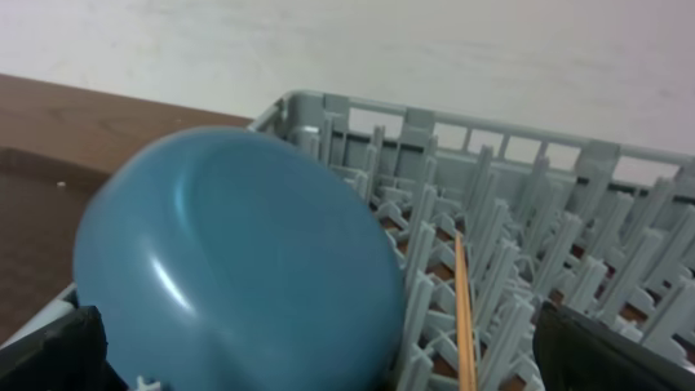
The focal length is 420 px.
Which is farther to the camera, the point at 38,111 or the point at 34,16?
the point at 34,16

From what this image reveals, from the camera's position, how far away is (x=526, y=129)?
450 millimetres

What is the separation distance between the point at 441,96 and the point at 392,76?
2.83 inches

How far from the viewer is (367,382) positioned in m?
0.212

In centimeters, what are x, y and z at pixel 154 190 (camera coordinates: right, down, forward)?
(-9.4, -0.3, 19.8)

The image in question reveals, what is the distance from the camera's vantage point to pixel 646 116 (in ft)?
1.791

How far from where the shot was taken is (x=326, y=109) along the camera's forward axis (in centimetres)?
47.9

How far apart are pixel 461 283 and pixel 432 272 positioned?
0.034 metres

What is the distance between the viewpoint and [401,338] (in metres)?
0.260

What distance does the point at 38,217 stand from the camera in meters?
0.370

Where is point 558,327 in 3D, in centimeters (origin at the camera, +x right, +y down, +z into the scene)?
(4.3, 2.7, 8.9)

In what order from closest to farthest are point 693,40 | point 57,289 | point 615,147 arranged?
point 57,289
point 615,147
point 693,40

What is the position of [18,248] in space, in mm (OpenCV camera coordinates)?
(-276, 45, 333)

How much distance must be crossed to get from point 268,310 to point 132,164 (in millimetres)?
109

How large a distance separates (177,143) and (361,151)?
0.288 meters

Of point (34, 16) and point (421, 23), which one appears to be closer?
point (421, 23)

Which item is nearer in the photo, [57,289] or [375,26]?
[57,289]

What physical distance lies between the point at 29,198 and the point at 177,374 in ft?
1.119

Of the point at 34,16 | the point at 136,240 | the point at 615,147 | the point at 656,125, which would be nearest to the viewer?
the point at 136,240

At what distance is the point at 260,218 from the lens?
0.219 m

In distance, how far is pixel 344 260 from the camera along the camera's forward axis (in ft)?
0.767

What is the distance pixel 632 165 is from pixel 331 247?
1.404 feet

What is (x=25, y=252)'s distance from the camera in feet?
1.086
